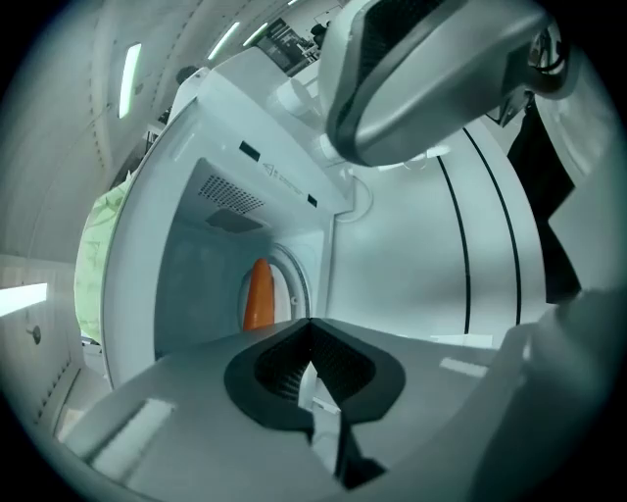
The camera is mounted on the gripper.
Q: is the camera less than 0.32 m away from the surface at (x=273, y=200)
A: Yes.
Q: how about the surface at (x=301, y=259), is it farther than 0.4 m from the camera
A: No.
Q: From where the camera stands, is the surface at (x=239, y=188) or the surface at (x=311, y=295) closer?
A: The surface at (x=239, y=188).
Q: What's the depth to the surface at (x=291, y=254) (m)?
A: 0.245 m.
Q: Estimate how far the surface at (x=291, y=254) lies from the surface at (x=311, y=295) in the physical scene. Report lengths in m.
A: 0.076 m.
